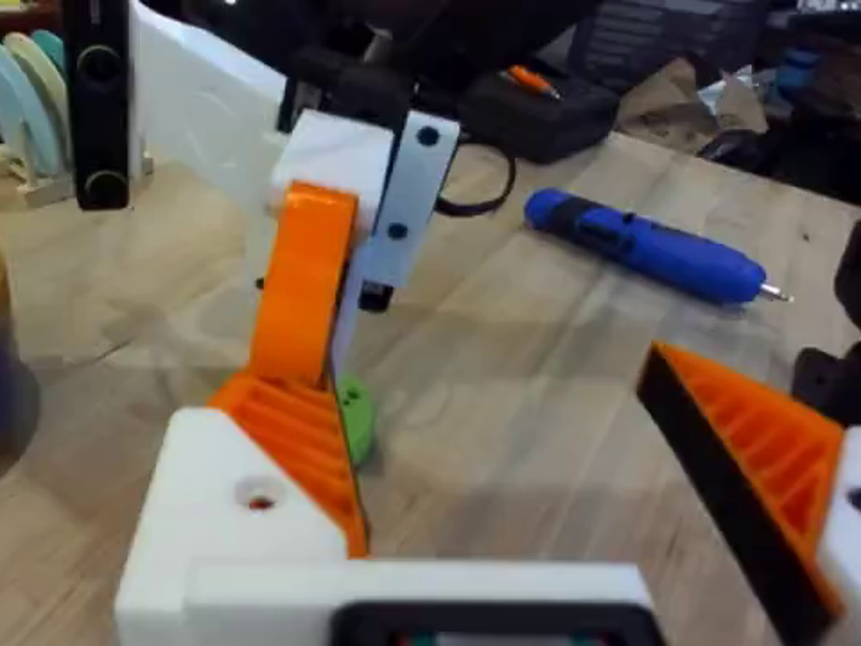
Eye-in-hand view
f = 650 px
Okay, and how long is the screwdriver at column 686, row 261 (millimeters)? Digits only.
238

Does the screwdriver at column 686, row 261 surpass 80 millimeters in width? Answer yes or no.
No.

